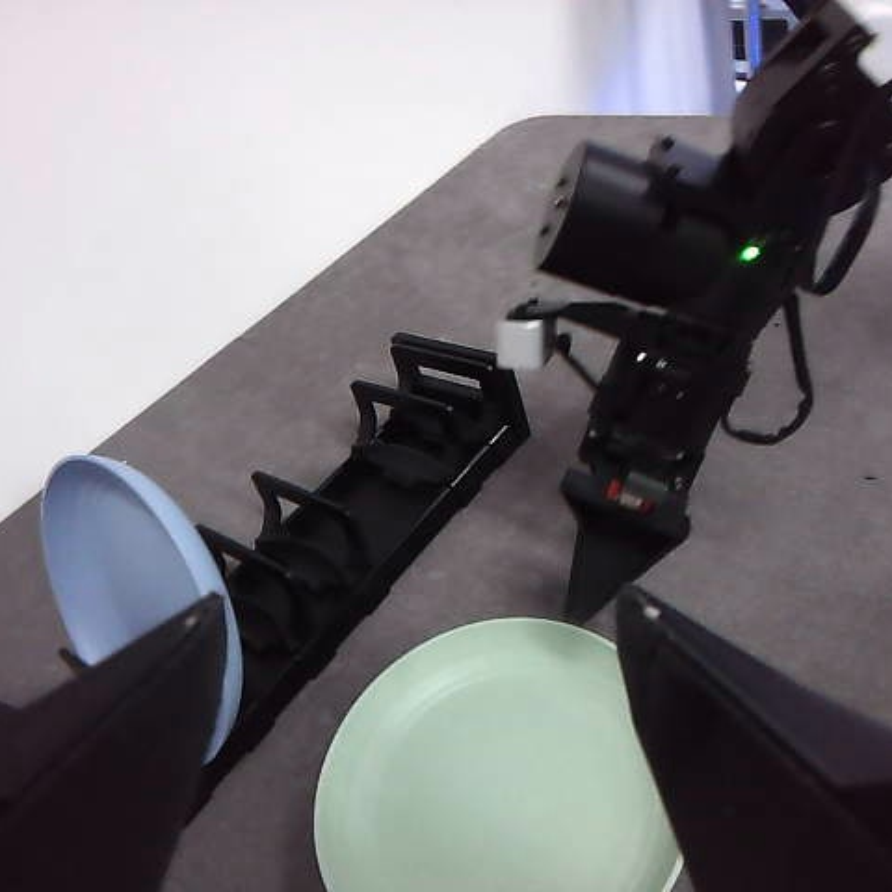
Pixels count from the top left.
### how far away is the pale green plate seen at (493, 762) from the camera in this shot
Measure in centimetres. Tell me briefly.
Roughly 46.9 centimeters.

### Is the tool tip left of the pale green plate? (Y/N)
Y

### How far is the pale green plate displaced vertically from the end effector's aim, in the end effector frame (centimetres)? Answer in a sentence.
It's 25.6 centimeters down.

